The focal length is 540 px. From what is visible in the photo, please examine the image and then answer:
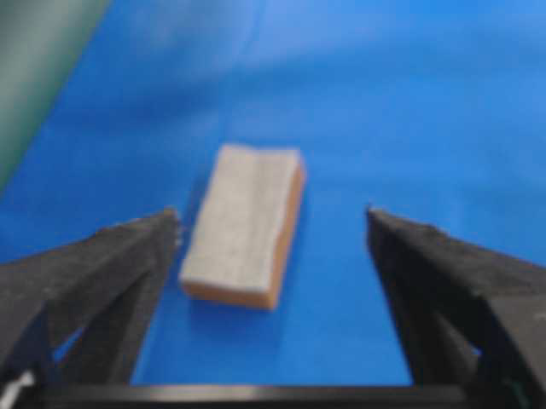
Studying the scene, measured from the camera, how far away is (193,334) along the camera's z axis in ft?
1.051

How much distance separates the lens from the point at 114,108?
1.467ft

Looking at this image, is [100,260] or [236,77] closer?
[100,260]

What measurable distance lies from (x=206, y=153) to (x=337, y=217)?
0.372 ft

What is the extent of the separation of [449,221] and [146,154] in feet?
0.733

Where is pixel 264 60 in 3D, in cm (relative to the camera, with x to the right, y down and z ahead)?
(0.1, -11.9, 45.7)

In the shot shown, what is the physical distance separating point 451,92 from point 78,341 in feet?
1.160

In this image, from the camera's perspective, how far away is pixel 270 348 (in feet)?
1.012

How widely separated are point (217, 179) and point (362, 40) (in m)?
0.194

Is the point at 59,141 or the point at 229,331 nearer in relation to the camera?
the point at 229,331

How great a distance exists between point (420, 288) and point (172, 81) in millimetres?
375

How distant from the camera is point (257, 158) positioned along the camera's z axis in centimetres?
35.8

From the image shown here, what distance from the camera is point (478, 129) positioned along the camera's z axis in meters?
0.383

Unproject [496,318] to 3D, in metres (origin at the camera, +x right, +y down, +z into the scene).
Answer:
(0.038, 0.019, 0.088)

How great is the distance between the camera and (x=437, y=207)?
1.149ft

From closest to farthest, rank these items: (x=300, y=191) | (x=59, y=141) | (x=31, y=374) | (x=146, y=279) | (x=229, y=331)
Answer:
(x=31, y=374) < (x=146, y=279) < (x=229, y=331) < (x=300, y=191) < (x=59, y=141)

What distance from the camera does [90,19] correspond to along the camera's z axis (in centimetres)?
51.7

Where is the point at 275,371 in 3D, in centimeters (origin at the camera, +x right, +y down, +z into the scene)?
(0.7, 9.5, 30.0)

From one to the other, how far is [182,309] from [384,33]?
0.930 feet

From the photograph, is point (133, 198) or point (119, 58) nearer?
point (133, 198)

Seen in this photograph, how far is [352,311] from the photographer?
1.036 ft

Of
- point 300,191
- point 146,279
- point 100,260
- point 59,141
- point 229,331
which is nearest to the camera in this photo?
point 100,260

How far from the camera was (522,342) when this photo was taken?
0.087m
